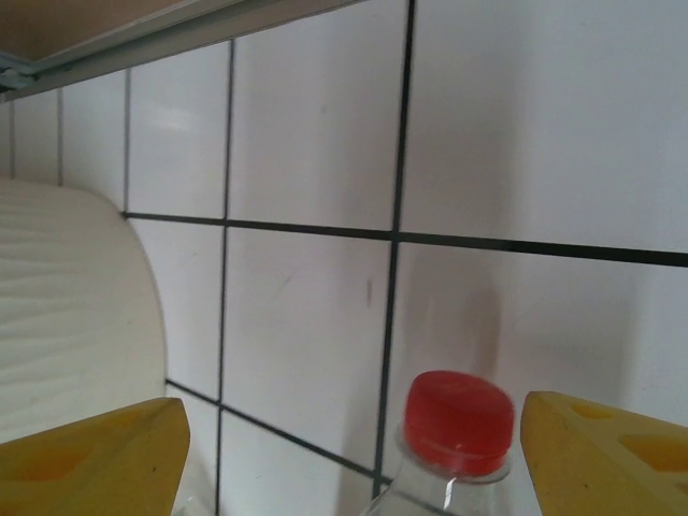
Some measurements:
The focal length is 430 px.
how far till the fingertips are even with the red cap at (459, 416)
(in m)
0.012 meters
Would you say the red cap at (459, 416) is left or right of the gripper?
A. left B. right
B
